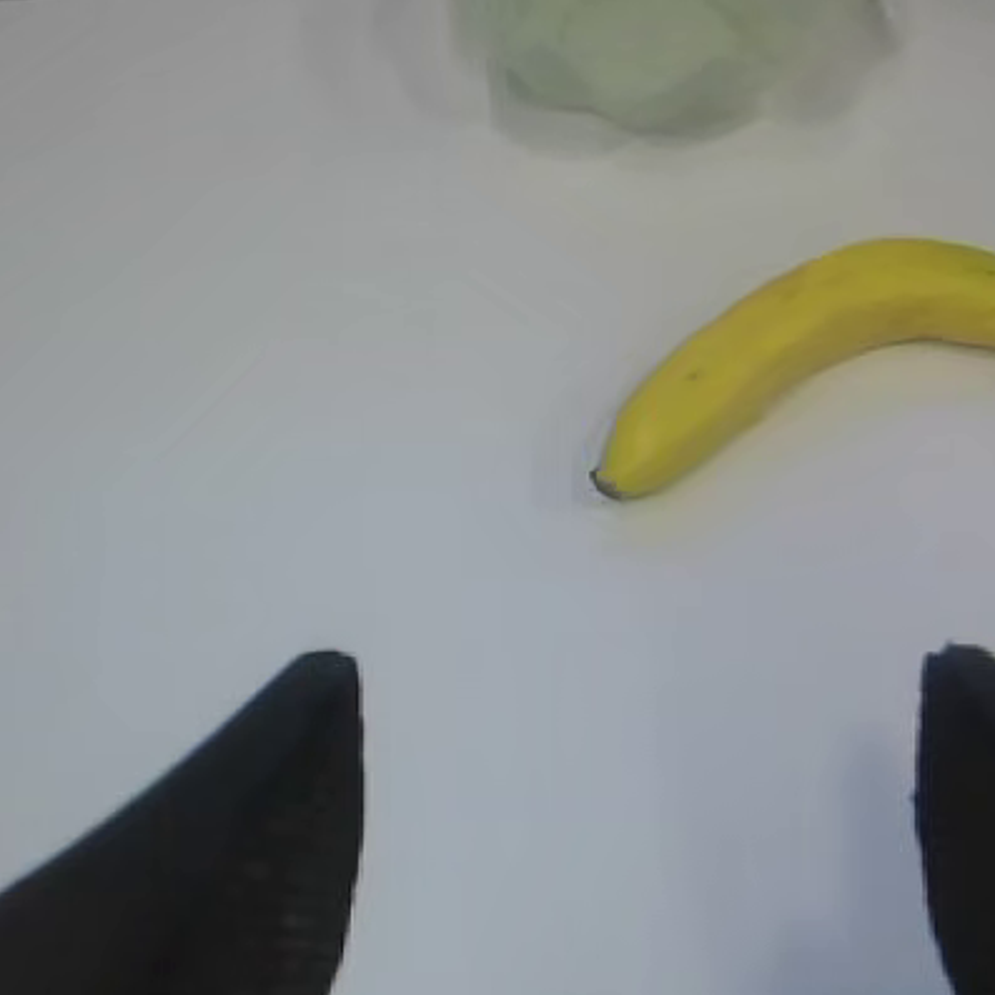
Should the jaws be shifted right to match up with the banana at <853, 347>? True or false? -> True.
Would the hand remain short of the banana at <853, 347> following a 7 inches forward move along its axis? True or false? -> True.
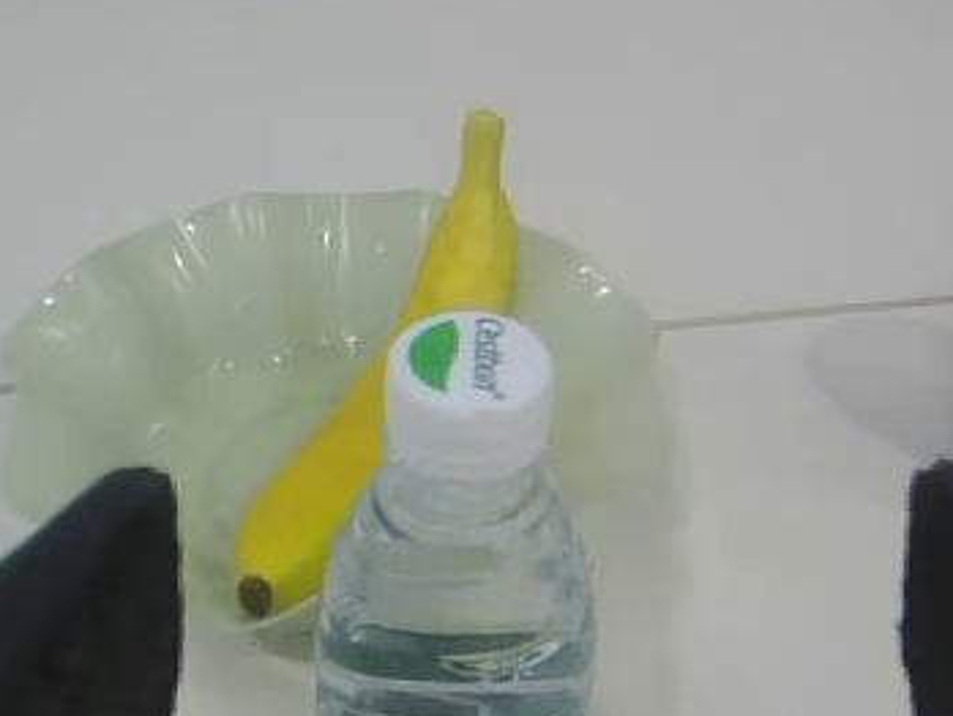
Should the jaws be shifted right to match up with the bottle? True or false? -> False.
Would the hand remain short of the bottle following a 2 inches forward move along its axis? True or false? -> True.
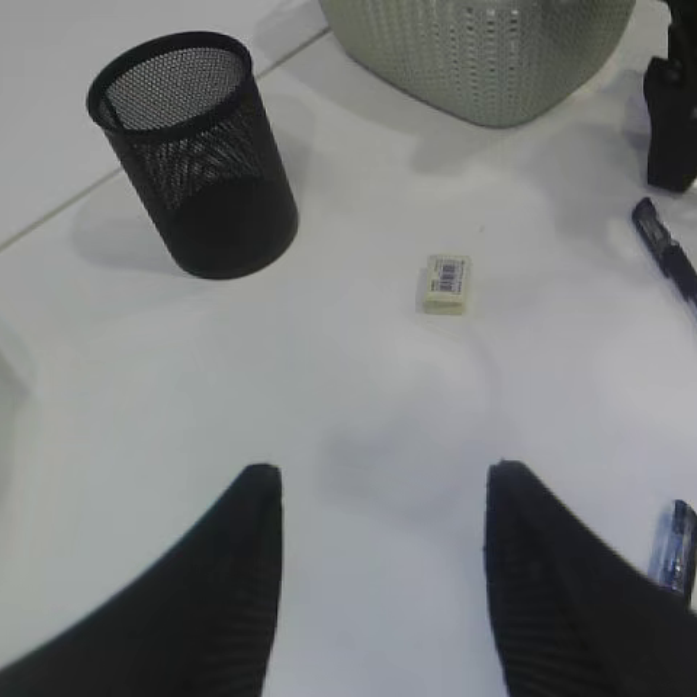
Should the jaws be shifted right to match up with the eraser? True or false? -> True.
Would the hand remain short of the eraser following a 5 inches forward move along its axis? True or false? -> True.
